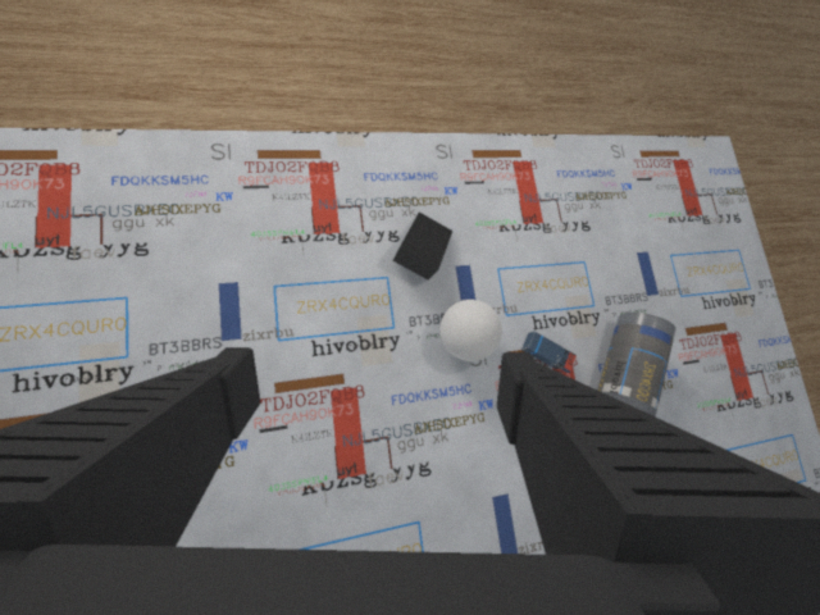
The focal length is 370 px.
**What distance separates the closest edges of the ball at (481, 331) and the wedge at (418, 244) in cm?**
Roughly 4.0 centimeters

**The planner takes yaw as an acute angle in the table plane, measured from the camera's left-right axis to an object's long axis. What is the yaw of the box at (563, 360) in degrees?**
Roughly 27 deg

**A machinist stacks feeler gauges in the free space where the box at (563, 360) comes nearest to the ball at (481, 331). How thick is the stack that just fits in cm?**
Roughly 4.7 centimeters

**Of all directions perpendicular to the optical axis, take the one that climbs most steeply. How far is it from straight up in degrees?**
Roughly 74 deg

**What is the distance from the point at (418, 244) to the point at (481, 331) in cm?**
Roughly 12.0 centimeters

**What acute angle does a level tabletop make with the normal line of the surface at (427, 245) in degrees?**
Roughly 59 deg

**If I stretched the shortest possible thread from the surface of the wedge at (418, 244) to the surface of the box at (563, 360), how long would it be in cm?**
Roughly 13.8 centimeters

